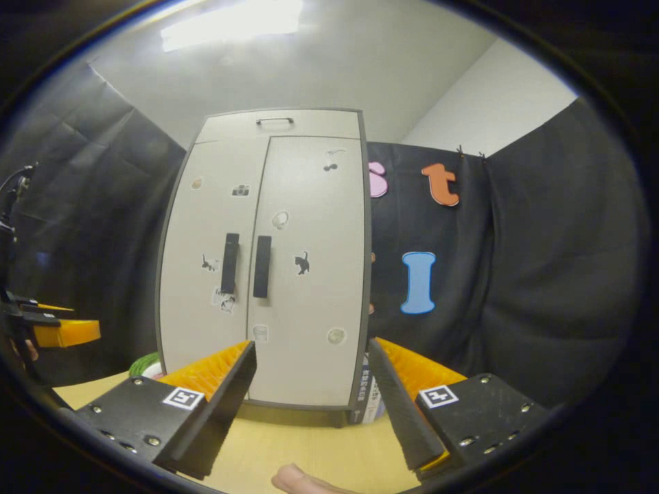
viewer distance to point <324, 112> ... 56.9 centimeters
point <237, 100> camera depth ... 136.3 centimeters
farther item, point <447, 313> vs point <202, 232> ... point <447, 313>
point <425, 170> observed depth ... 102.1 centimeters
